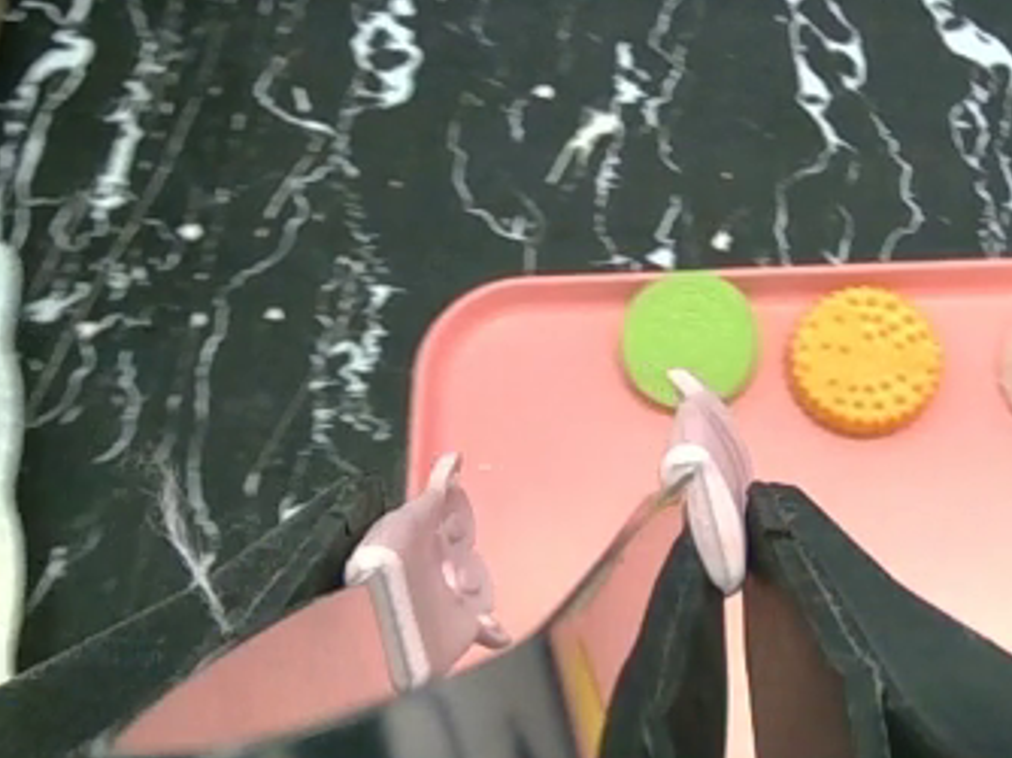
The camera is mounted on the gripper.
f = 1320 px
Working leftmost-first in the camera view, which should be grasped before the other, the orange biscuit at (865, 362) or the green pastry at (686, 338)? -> the green pastry
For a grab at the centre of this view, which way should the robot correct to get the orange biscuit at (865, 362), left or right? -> right
